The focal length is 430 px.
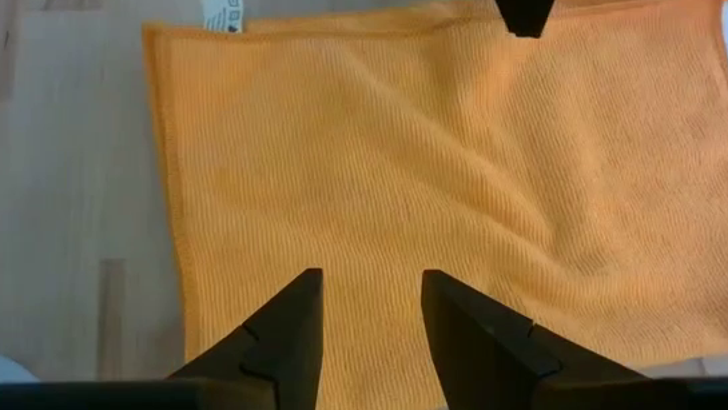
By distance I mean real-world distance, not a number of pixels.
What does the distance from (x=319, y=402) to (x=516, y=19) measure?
7.32 inches

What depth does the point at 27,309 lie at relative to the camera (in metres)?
0.177

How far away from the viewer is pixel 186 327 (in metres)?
0.183

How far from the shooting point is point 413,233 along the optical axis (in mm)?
207

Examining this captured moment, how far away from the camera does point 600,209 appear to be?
22.1 centimetres

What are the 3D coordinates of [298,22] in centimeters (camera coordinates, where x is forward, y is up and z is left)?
(22.6, 9.5, 3.4)

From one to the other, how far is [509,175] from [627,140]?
0.223 feet

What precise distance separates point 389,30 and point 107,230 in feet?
0.559

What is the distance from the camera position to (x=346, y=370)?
18.8 centimetres

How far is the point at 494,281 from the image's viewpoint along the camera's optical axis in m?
0.206

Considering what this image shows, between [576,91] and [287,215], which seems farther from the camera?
[576,91]

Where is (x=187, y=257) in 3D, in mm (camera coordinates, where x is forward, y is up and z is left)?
(190, -23, 79)

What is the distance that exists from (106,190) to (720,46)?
33.3 cm

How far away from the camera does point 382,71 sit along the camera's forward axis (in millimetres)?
225

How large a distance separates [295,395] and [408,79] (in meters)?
0.188

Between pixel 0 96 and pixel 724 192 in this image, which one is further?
pixel 724 192

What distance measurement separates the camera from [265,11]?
0.225 metres

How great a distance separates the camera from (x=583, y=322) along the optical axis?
0.206 m

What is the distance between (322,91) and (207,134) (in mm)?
60

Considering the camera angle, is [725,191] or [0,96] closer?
[0,96]

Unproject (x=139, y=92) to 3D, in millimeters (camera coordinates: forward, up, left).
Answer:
(207, 55, 110)
